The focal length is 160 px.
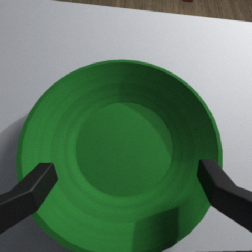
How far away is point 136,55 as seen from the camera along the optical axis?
0.569ft

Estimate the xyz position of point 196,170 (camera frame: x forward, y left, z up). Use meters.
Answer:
(0.114, -0.052, -0.033)

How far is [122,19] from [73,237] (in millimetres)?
219

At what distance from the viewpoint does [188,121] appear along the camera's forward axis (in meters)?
0.130

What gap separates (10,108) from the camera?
0.149 metres

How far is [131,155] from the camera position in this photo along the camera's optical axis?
0.129 meters

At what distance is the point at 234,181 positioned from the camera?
12.5 centimetres

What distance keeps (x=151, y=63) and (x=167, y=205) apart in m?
0.137

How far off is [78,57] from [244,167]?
0.190 meters

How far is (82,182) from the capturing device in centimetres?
12.0

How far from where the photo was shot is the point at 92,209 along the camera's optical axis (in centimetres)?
10.9

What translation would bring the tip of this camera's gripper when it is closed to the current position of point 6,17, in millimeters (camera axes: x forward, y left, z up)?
(88, 133, 148)

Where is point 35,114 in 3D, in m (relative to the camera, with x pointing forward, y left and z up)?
(0.121, 0.065, 0.008)

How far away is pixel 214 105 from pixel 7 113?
19.0 centimetres

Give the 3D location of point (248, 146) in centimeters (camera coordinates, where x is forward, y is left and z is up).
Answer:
(13.6, -11.2, -1.8)

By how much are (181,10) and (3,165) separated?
4.849ft

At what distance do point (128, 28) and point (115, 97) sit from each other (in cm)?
10.0

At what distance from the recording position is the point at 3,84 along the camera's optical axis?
158mm

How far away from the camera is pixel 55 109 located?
129mm
